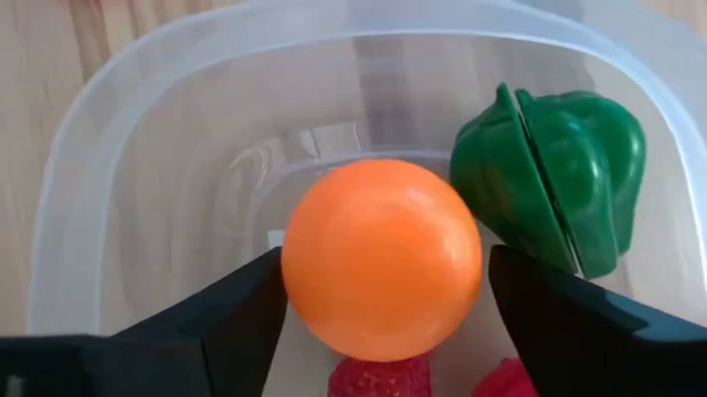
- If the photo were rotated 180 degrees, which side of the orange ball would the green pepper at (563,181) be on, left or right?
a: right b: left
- b
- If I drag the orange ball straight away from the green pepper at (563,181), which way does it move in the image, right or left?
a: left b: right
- a
